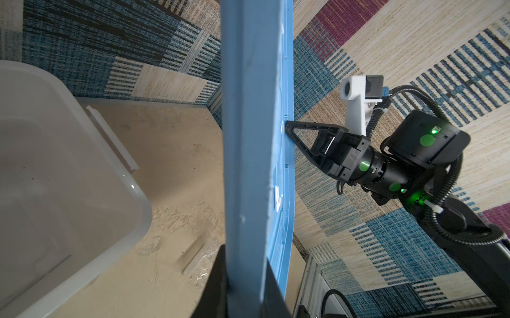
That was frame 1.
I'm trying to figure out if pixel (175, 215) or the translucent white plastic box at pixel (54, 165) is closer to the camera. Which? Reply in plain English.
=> That's the translucent white plastic box at pixel (54, 165).
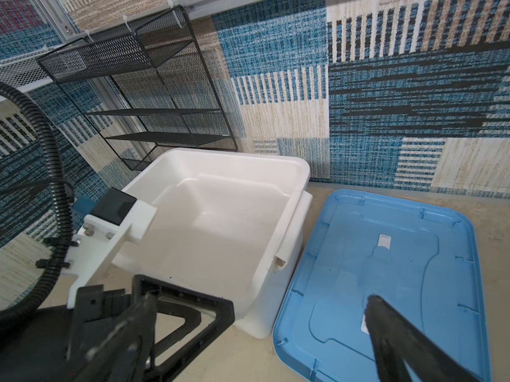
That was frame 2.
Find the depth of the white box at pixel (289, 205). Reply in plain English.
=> Looks like 27.4 centimeters.
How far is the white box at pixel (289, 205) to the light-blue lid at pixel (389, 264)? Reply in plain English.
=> I get 22.1 centimeters.
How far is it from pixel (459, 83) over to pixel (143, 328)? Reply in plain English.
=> Around 49.2 centimeters, point to point.
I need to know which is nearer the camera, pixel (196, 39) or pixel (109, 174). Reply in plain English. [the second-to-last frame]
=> It's pixel (109, 174).
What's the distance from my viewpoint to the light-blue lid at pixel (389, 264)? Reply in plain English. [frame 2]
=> Roughly 35.5 centimeters.
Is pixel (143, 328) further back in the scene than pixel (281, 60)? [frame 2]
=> nope
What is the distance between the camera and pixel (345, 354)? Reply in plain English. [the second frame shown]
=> Somewhere near 29.1 centimeters.
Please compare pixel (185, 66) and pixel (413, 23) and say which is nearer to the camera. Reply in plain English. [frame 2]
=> Pretty sure it's pixel (413, 23).
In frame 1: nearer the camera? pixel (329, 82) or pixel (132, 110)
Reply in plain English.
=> Pixel (132, 110), I think.
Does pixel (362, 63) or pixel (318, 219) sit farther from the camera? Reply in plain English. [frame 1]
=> pixel (318, 219)
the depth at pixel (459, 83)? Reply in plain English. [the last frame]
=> Around 33.2 centimeters.
